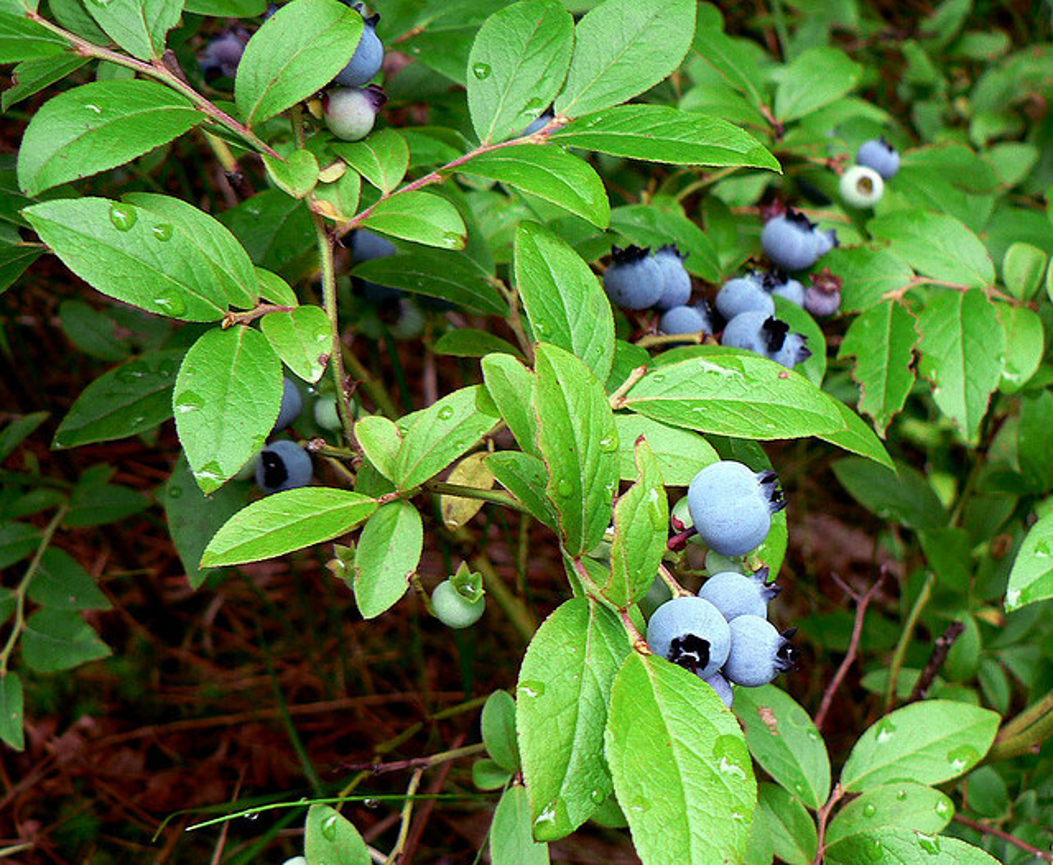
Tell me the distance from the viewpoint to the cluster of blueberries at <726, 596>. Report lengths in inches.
About 5.3 in.

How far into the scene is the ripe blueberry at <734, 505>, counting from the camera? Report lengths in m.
About 0.132 m.

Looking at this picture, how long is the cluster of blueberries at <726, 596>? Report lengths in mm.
About 23 mm.

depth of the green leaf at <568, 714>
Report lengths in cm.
About 12.0 cm.

